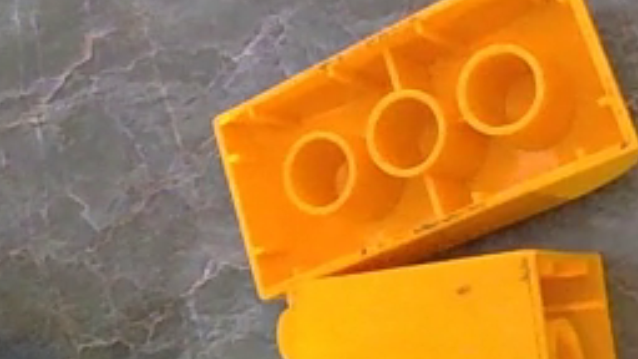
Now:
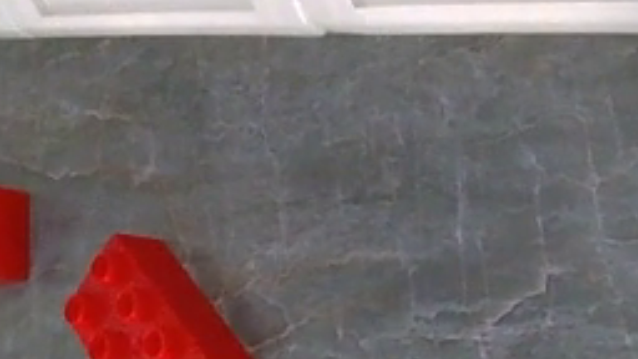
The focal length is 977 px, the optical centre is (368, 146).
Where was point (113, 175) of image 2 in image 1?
out of view
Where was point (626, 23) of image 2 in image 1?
out of view
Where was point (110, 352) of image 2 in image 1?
out of view
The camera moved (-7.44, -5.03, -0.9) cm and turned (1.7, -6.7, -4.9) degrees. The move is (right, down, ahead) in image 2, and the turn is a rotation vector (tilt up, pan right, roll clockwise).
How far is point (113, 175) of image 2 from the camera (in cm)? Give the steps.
Same point in image 1: out of view, so can't triangulate
Depth by eye ≈ 32.0 cm
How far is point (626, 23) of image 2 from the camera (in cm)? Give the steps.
Same point in image 1: out of view, so can't triangulate
Depth by eye ≈ 19.4 cm
